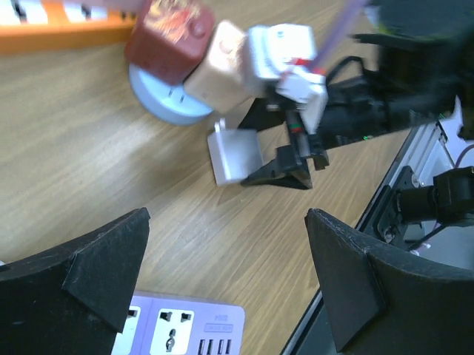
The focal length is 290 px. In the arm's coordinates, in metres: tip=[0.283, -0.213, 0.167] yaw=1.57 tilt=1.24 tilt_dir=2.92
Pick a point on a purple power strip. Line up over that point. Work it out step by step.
Purple power strip: at (178, 329)
Going straight down, the gripper lands at: (145, 238)
Offset right in the image ≈ 0.024 m
Offset up in the image ≈ -0.077 m
Image right, in the arm's axes = (cos(yaw), sin(yaw)) = (cos(1.57), sin(1.57)) = (0.001, 1.000)
Image up, in the arm's axes = (-sin(yaw), cos(yaw)) = (-1.000, 0.001)
Move = offset right × image right + offset up × image up = 0.024 × (0.001, 1.000) + (-0.077) × (-1.000, 0.001) = (0.077, 0.024) m
New position = tip + move = (0.283, -0.213) + (0.077, 0.024) = (0.360, -0.189) m
Distance to move = √(0.077² + 0.024²) = 0.081 m
Lined up before moving (within 0.02 m)? 0.081 ≥ 0.02, so no
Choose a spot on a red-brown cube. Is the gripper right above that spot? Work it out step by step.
Red-brown cube: at (166, 40)
Going straight down, the gripper lands at: (145, 238)
Offset right in the image ≈ -0.021 m (as if seen from straight overhead; perspective puts the point's pixel right of the landing spot)
Offset up in the image ≈ 0.146 m
Image right, in the arm's axes = (cos(yaw), sin(yaw)) = (cos(1.57), sin(1.57)) = (0.001, 1.000)
Image up, in the arm's axes = (-sin(yaw), cos(yaw)) = (-1.000, 0.001)
Move = offset right × image right + offset up × image up = -0.021 × (0.001, 1.000) + 0.146 × (-1.000, 0.001) = (-0.146, -0.021) m
New position = tip + move = (0.283, -0.213) + (-0.146, -0.021) = (0.137, -0.234) m
Distance to move = √((-0.146)² + (-0.021)²) = 0.148 m
Lined up (within 0.02 m)? 0.148 ≥ 0.02, so no
